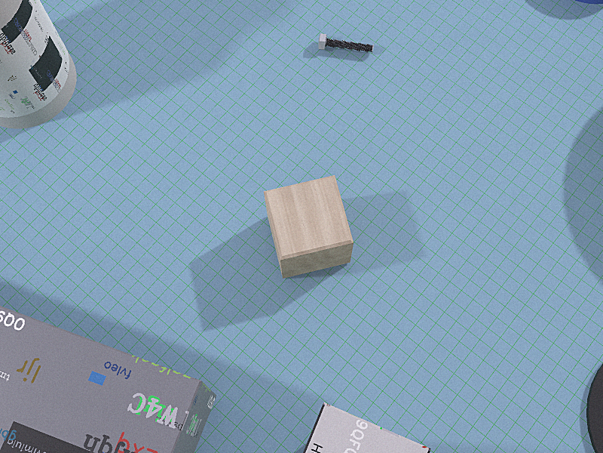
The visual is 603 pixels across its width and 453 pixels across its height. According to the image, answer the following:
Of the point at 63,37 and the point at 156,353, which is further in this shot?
the point at 63,37

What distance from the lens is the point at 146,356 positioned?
1.360ft

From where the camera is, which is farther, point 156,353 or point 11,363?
point 156,353

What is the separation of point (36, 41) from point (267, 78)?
13.7cm

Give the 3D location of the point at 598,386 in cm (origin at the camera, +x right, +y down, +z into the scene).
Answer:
(15.8, 8.5, 40.2)

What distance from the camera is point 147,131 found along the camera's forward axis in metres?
0.46

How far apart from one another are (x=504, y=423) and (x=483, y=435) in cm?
1.3

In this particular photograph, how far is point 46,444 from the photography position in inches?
13.45

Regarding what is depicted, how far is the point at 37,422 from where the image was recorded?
34.5 centimetres

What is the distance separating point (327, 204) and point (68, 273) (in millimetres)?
154

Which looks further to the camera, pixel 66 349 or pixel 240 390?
pixel 240 390

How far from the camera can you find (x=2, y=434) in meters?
0.34

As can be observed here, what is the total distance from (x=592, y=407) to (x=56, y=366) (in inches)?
10.74

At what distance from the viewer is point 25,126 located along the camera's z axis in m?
0.46

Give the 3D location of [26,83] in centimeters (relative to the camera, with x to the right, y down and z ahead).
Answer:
(-15.3, -8.0, 42.2)

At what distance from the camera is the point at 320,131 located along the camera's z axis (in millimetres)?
458

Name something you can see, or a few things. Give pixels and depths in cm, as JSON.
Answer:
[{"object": "block", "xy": [309, 226], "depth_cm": 39.6}, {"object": "bolt", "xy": [343, 44], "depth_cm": 47.0}]

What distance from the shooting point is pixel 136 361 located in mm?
353
